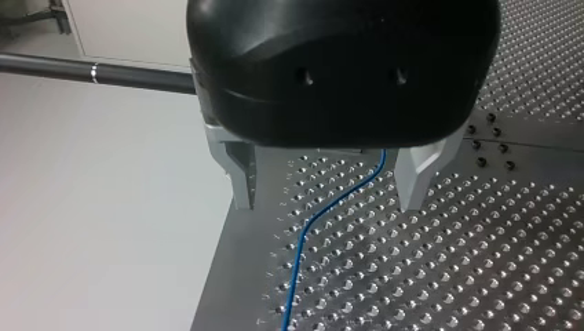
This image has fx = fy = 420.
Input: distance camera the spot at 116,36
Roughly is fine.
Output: Depth: 179 centimeters.
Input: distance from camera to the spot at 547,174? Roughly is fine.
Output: The camera is 45 centimeters from the spot at 547,174.
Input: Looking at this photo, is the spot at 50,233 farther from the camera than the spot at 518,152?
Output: Yes
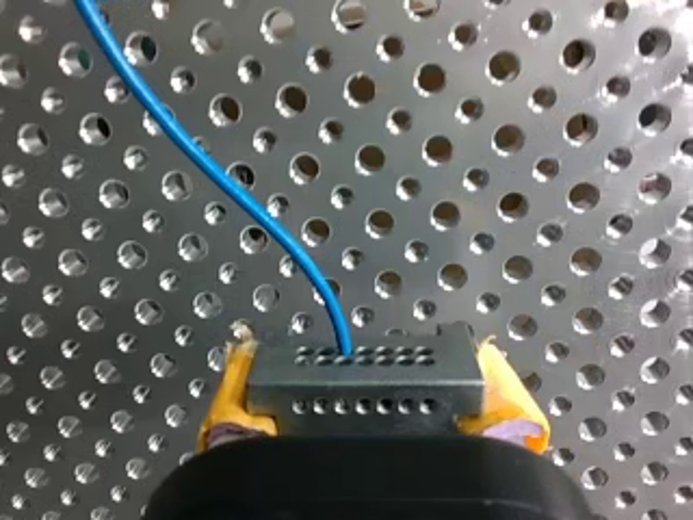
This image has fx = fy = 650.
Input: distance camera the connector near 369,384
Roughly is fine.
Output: Depth: 11 centimeters.
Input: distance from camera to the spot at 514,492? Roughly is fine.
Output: The camera is 8 centimeters from the spot at 514,492.
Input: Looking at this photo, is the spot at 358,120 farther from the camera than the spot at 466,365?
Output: Yes
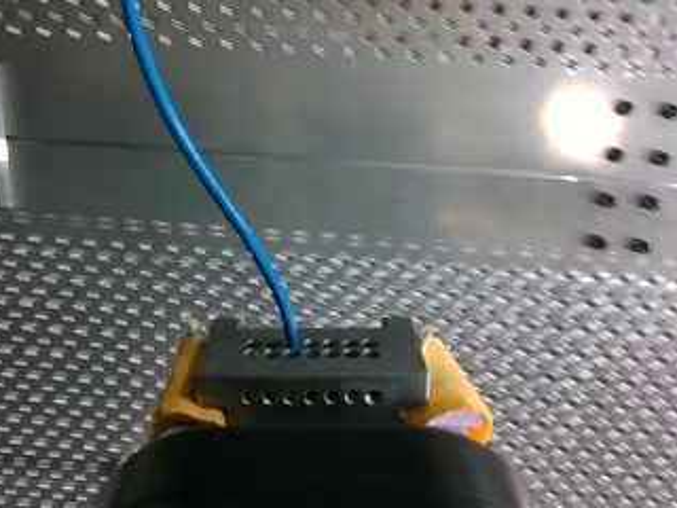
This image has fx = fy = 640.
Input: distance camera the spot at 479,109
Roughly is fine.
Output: Depth: 43 centimeters.
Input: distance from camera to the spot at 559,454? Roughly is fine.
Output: The camera is 51 centimeters from the spot at 559,454.
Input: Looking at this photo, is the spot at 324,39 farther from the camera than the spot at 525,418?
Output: No
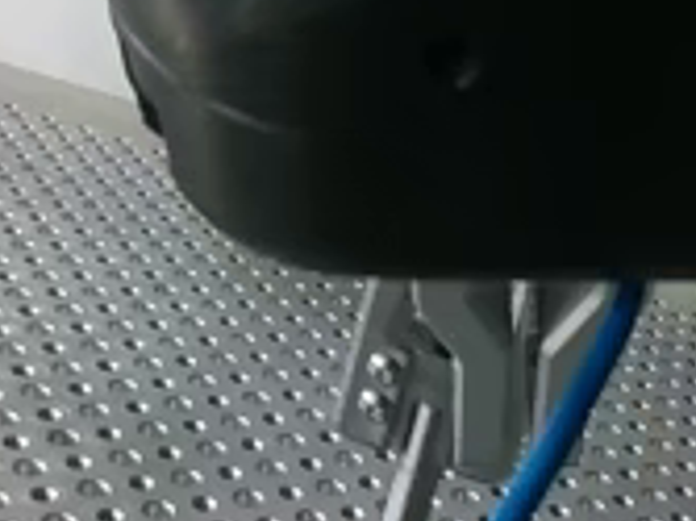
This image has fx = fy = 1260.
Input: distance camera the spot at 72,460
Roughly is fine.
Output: Depth: 38 centimeters.
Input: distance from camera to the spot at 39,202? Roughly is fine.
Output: The camera is 56 centimeters from the spot at 39,202.
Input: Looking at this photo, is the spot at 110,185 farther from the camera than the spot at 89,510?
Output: Yes
